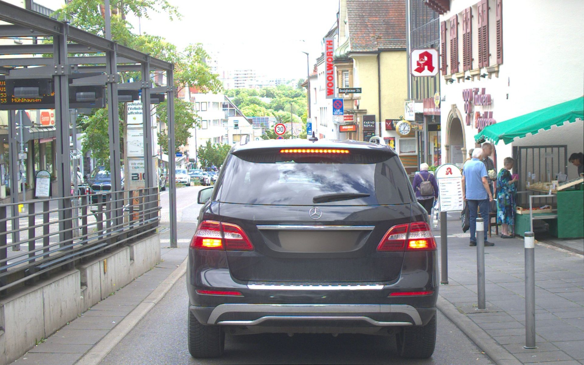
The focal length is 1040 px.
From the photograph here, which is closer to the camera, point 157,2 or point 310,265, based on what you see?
point 310,265

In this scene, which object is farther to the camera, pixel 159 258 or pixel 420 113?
pixel 420 113

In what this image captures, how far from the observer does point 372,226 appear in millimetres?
7368

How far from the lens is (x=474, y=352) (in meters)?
8.74

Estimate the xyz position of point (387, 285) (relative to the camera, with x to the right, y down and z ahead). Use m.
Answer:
(0.69, 0.75, 7.39)

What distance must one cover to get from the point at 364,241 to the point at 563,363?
192cm

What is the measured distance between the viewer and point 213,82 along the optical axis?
2219cm

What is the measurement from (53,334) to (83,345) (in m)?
0.32

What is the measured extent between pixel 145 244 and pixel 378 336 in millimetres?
6892

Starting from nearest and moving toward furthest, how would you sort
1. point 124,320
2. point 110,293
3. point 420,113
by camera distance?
point 124,320, point 110,293, point 420,113

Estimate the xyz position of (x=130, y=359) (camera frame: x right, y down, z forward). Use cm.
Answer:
(-128, 143, 834)

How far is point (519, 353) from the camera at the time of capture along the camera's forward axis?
840 centimetres

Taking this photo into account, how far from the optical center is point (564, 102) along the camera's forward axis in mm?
21134

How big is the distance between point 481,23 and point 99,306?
54.2 ft

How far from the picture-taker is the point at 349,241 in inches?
293

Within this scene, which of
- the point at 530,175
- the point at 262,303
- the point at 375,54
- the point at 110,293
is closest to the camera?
the point at 262,303

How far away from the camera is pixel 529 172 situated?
21.1 metres

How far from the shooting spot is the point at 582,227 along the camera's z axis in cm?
1868

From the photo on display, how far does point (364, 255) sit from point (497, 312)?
144 inches

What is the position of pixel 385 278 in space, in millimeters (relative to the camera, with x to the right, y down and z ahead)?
(678, 699, 7370)

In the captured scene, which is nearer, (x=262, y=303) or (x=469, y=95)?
(x=262, y=303)

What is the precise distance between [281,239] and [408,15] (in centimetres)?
5179

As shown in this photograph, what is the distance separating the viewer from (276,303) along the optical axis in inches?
287
